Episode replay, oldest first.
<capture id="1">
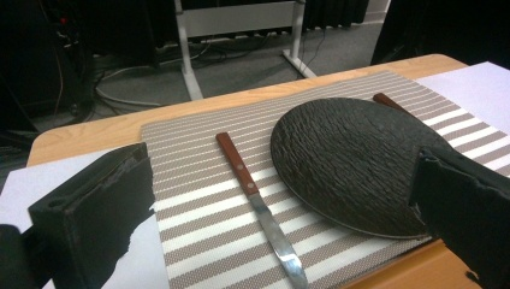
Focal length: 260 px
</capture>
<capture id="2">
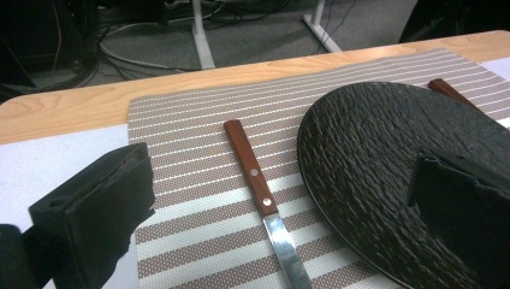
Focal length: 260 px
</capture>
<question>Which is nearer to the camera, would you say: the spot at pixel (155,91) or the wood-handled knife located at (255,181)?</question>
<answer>the wood-handled knife located at (255,181)</answer>
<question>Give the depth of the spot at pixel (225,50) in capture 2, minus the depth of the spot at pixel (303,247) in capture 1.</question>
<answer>1289 millimetres</answer>
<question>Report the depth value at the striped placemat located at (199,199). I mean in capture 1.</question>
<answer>about 264 millimetres</answer>
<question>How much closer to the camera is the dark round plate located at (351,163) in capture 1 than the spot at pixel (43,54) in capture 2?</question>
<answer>811 millimetres</answer>
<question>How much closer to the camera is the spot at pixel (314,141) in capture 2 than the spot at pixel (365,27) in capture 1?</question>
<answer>2264 millimetres</answer>
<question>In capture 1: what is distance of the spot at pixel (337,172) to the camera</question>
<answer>about 282 millimetres</answer>
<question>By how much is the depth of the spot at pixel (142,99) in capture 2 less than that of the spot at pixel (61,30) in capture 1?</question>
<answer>1176 millimetres</answer>
